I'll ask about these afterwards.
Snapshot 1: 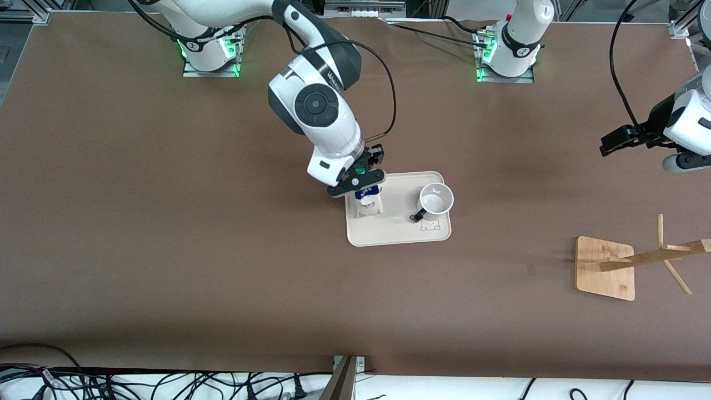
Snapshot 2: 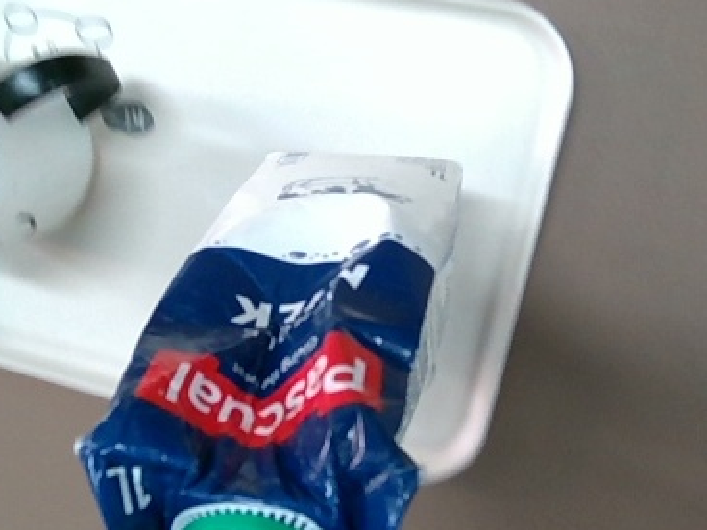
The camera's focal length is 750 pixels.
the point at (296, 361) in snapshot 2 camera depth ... 0.14 meters
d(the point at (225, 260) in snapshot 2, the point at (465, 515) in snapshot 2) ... 0.25 meters
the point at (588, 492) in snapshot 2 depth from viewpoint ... 0.35 meters
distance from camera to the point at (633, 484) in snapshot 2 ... 0.35 meters
